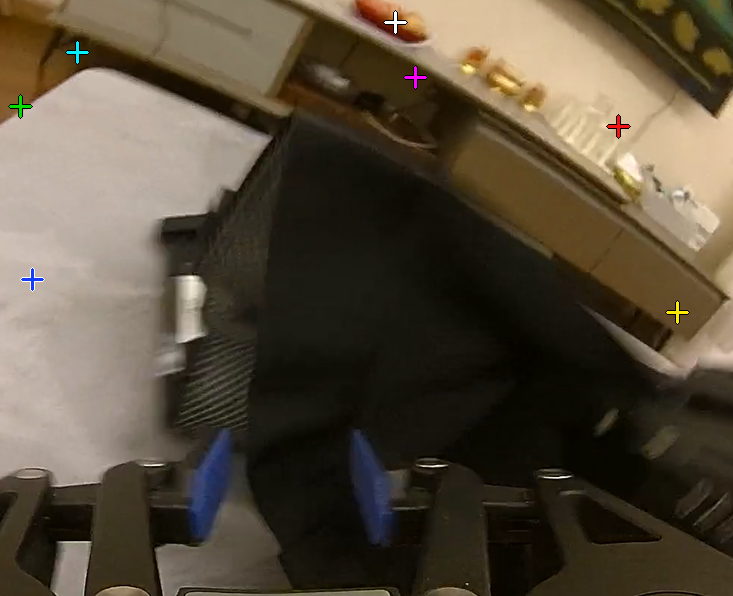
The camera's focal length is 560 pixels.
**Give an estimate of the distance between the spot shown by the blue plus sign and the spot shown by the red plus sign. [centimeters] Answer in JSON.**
{"answer_cm": 196}

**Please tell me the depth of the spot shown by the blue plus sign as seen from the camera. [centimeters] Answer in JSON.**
{"answer_cm": 23}

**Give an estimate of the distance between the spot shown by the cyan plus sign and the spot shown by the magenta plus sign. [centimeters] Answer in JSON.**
{"answer_cm": 105}

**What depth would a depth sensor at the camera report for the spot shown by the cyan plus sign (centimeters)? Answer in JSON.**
{"answer_cm": 142}

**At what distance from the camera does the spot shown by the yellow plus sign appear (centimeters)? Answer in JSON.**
{"answer_cm": 177}

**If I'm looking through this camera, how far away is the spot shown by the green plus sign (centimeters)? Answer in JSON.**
{"answer_cm": 110}

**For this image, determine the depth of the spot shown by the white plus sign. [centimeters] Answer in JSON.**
{"answer_cm": 143}

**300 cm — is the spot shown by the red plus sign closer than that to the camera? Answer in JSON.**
{"answer": true}

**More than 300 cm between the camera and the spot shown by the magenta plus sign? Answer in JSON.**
{"answer": false}

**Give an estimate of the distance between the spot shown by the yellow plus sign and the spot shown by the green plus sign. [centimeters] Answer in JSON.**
{"answer_cm": 212}

